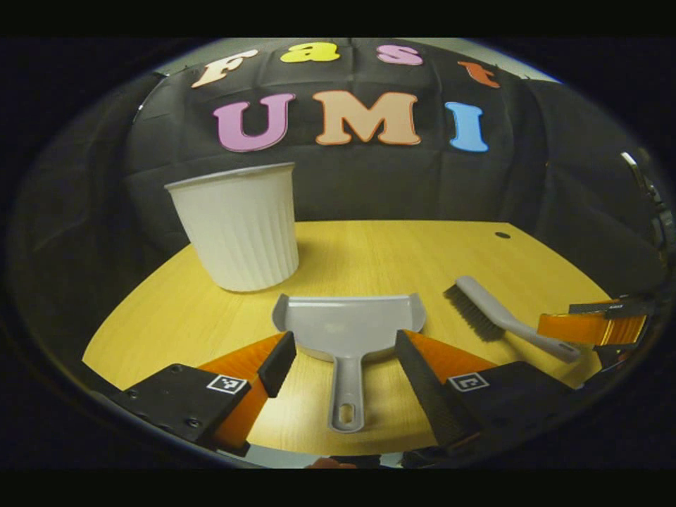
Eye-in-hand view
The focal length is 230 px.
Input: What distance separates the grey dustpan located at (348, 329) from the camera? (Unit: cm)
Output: Approximately 26.2 cm
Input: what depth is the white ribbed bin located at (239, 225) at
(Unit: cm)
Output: Approximately 29.1 cm
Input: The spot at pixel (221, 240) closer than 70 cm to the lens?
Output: Yes
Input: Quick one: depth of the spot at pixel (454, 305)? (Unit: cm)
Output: Approximately 28.9 cm
